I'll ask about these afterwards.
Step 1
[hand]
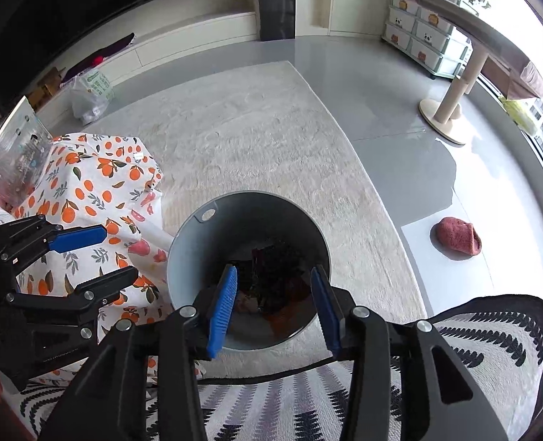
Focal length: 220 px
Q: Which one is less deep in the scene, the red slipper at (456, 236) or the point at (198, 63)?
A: the red slipper at (456, 236)
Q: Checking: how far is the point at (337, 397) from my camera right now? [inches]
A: ~8.0in
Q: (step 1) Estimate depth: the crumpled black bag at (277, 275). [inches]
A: ~18.0in
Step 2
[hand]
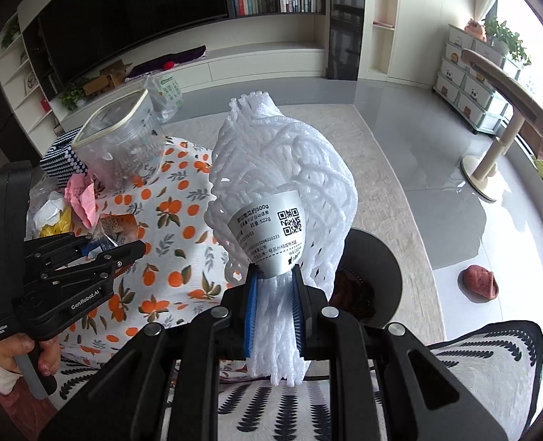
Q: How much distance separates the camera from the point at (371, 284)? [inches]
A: ~19.7in
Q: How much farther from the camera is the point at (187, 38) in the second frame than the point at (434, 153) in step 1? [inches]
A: 23.4in
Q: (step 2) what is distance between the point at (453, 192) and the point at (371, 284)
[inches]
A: ~29.2in
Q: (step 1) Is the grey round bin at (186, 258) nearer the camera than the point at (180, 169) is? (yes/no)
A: yes
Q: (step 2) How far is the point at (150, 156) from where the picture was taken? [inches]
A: ~13.3in
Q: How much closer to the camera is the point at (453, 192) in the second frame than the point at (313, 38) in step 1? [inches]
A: 17.1in
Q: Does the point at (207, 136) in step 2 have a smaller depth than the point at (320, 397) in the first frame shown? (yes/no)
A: no
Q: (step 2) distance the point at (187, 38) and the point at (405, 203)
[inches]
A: ~80.4in
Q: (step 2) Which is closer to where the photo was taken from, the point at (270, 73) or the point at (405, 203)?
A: the point at (405, 203)
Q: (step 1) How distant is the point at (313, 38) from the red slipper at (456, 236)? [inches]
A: ~63.9in
